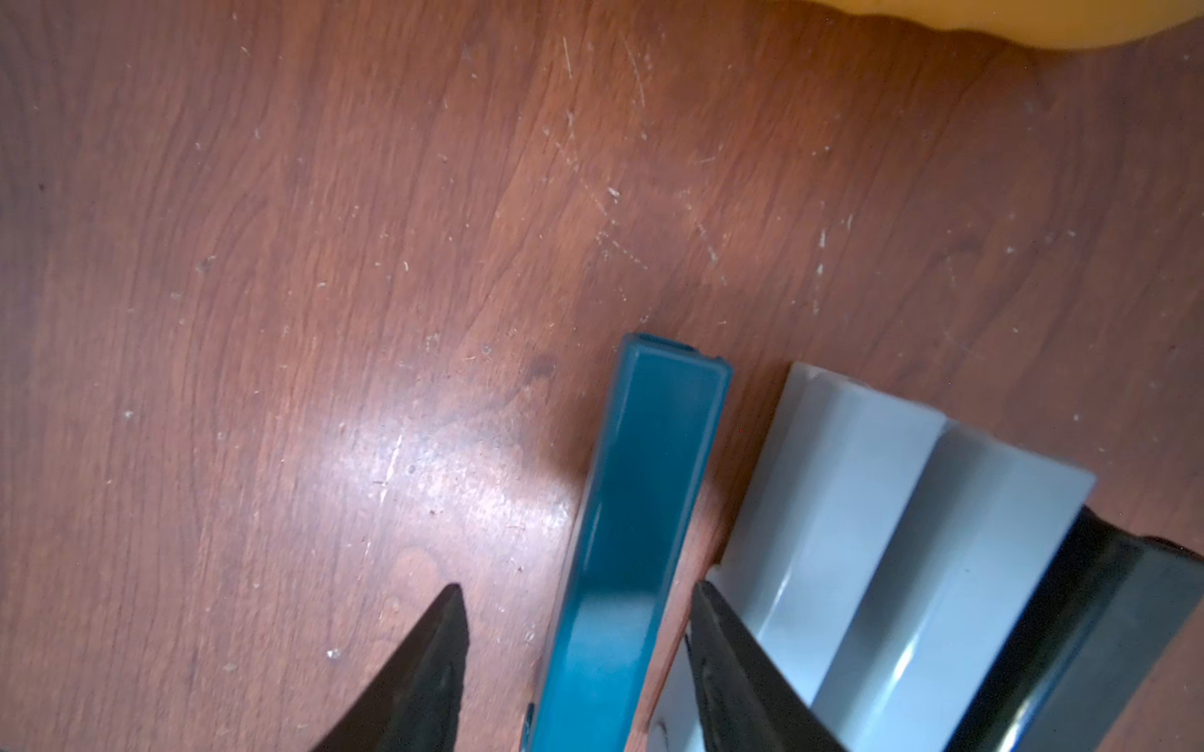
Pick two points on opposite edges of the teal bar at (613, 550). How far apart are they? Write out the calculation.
Actual size: about 2.7 cm
Edges: (576, 540), (676, 567)
Size in the image = sqrt((676 - 576)^2 + (567 - 540)^2) = 104 px
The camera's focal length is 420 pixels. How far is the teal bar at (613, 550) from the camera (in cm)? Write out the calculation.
Distance = focal length * actual size / size in the image = 420 * 2.7 / 104 = 10.9 cm
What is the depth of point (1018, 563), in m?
0.10
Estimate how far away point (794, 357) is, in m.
0.13
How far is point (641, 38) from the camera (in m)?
0.12
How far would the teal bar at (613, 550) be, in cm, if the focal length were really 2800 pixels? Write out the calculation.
Distance = focal length * actual size / size in the image = 2800 * 2.7 / 104 = 72.7 cm
